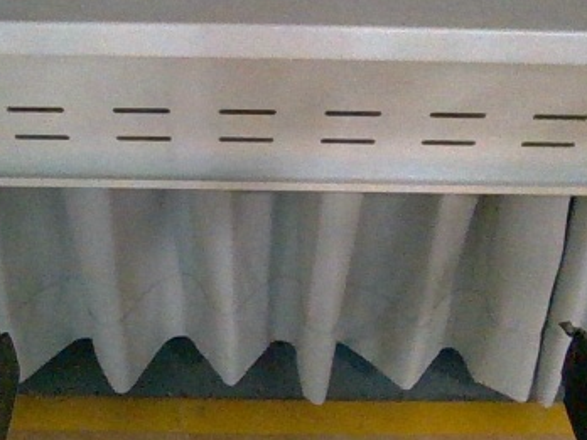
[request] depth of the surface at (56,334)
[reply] It's roughly 805 mm from the lens.
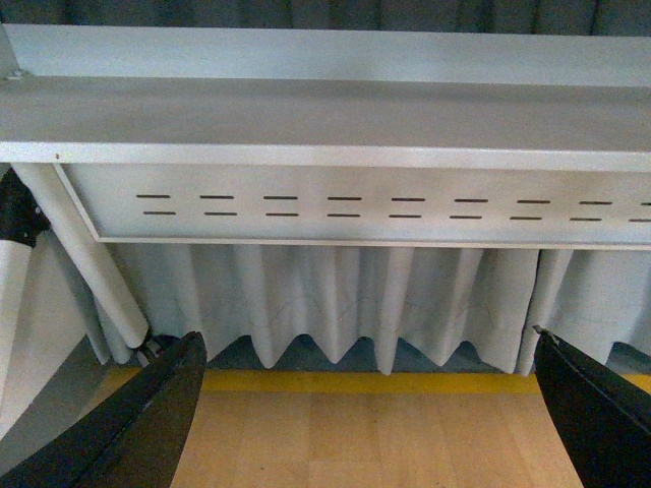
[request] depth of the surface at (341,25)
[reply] It's roughly 535 mm from the lens.
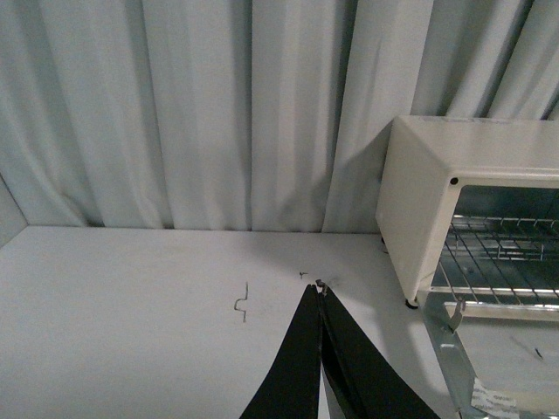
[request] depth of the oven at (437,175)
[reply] It's roughly 353 mm from the lens.
